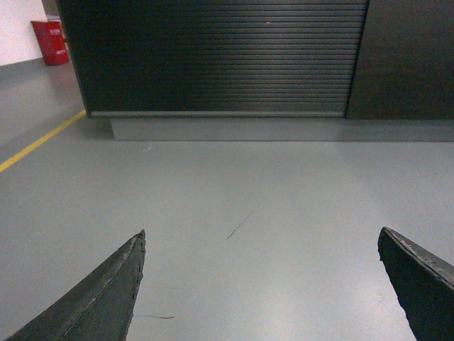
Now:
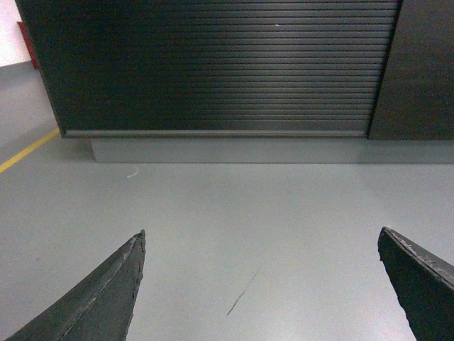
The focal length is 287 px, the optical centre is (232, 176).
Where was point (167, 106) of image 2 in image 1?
[177, 90]
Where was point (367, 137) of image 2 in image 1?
[345, 117]
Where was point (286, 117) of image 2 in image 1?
[277, 100]
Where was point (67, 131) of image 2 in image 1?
[92, 112]
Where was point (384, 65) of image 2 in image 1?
[356, 55]
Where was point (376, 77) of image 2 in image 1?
[350, 66]
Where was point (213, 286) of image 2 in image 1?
[218, 222]
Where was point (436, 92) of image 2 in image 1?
[400, 79]
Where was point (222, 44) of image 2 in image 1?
[223, 38]
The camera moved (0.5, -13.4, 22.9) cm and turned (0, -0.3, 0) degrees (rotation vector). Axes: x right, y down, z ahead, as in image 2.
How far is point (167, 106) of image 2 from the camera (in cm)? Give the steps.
Match in image 1: (177, 90)
Lens distortion: small
With the camera's turn undone = (177, 90) rotated by (0, 0.3, 0) degrees = (179, 90)
Parallax in y = 90 - 106 = -16 px
Pixels from centre = 90 - 176 = -86 px
Depth = (focal length * move down - pixels from centre * move ahead) / parallax = (287 * (-13.4) - (-86) * 22.9) / (-16) = (-3845.8 - (-1969.4)) / (-16) = -1876.4 / (-16) = 117.3 cm
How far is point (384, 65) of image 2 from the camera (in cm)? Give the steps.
Match in image 1: (356, 55)
Lens distortion: small
With the camera's turn undone = (356, 55) rotated by (0, 0.3, 0) degrees = (358, 55)
Parallax in x = 358 - 384 = -26 px
Pixels from centre = 358 - 232 = 126 px
Depth = (focal length * move right - pixels from centre * move ahead) / parallax = (287 * 0.5 - 126 * 22.9) / (-26) = (143.5 - 2885.4) / (-26) = -2741.9 / (-26) = 105.5 cm
